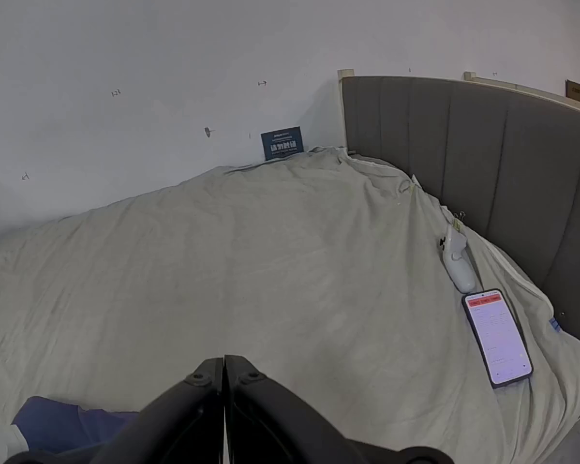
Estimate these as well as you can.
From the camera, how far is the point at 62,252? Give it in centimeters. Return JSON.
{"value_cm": 67.3}

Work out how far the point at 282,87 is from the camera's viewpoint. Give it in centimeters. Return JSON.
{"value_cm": 107.0}

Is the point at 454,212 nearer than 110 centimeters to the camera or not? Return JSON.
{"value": true}

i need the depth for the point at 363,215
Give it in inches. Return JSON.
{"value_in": 24.5}

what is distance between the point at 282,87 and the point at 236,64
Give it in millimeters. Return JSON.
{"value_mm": 213}

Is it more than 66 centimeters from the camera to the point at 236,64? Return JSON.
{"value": true}

